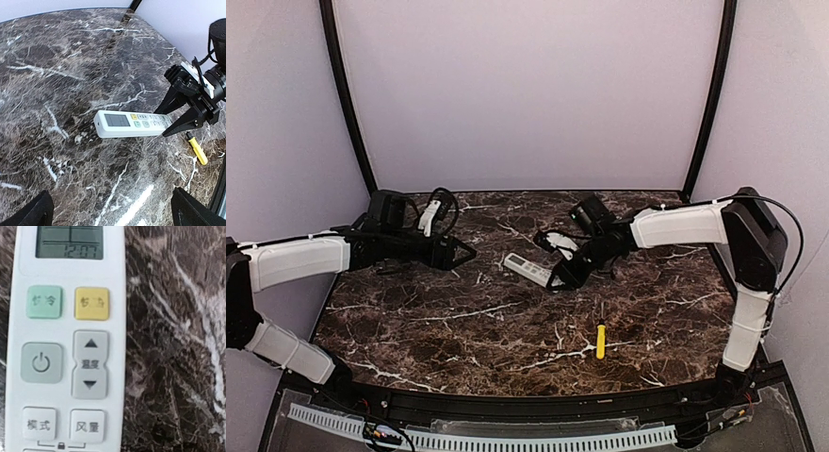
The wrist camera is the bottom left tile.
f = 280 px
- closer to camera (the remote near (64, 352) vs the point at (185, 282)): The remote near (64, 352).
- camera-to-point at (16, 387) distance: 8 centimetres.
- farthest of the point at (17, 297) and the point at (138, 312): The point at (138, 312).
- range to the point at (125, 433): 15 centimetres.
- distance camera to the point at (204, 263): 16 centimetres.
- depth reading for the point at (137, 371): 15 centimetres.
